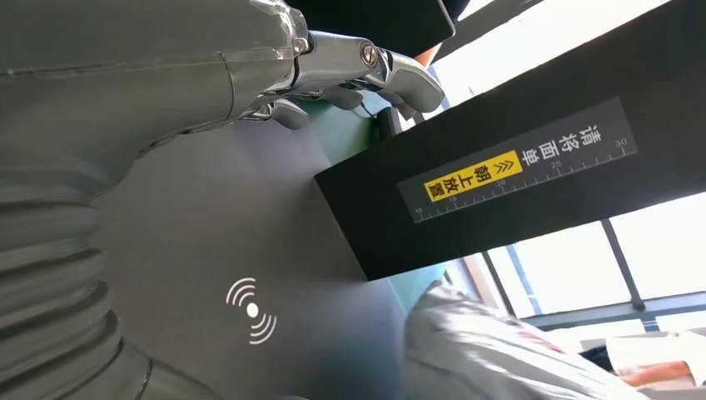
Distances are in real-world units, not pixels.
Estimate the distance that separates the spot at (623, 152) and the spot at (686, 60). approximately 73 millimetres
What's the camera depth reading for the spot at (669, 147)? approximately 276 millimetres
what depth is the spot at (686, 60) at approximately 259 millimetres
